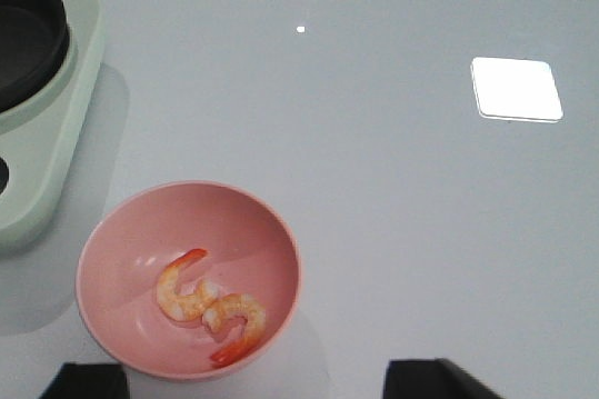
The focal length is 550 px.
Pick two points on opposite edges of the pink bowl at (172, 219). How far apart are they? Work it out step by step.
True span ~ 13.3 cm
Opposite edges: (81, 255), (295, 304)
Span in pixels = sqrt((295 - 81)**2 + (304 - 255)**2) = 220 px
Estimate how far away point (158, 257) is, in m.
0.380
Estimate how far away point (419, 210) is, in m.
0.429
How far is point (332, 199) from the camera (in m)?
0.433
